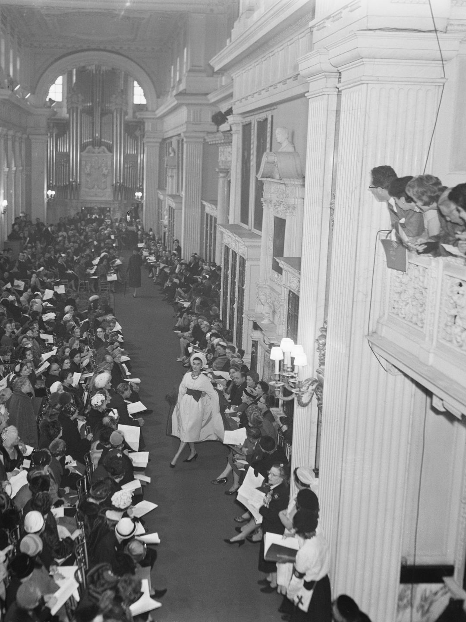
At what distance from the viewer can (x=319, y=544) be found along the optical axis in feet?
23.2

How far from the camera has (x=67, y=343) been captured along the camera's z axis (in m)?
15.2

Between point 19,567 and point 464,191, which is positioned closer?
point 464,191

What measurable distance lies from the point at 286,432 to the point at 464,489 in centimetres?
417

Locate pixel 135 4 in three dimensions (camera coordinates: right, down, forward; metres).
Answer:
(-3.22, -10.14, 26.41)

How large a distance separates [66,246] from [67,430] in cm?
2206

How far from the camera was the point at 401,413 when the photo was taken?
6980 millimetres

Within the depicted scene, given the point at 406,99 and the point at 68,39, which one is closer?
the point at 406,99

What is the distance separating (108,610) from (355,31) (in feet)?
15.6

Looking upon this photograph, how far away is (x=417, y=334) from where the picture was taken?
6020 mm

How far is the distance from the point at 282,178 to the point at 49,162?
37.3 metres

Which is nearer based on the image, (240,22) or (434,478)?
(434,478)

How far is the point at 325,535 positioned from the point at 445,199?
4107mm

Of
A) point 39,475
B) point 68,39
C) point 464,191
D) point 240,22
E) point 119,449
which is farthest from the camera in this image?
point 68,39

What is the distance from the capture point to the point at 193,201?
27.4 meters

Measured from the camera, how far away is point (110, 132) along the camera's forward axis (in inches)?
1871

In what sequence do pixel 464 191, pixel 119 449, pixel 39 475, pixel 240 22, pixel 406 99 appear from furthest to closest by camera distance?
1. pixel 240 22
2. pixel 119 449
3. pixel 39 475
4. pixel 406 99
5. pixel 464 191

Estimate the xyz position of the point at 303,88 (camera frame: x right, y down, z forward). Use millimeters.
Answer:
(1050, -3292, 11797)

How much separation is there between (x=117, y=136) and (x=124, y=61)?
27.4 ft

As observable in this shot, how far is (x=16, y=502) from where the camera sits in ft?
28.5

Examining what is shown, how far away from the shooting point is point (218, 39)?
1065 inches

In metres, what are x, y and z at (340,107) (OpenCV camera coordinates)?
(1.10, -2.10, 8.21)

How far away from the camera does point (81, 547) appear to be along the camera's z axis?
7895mm
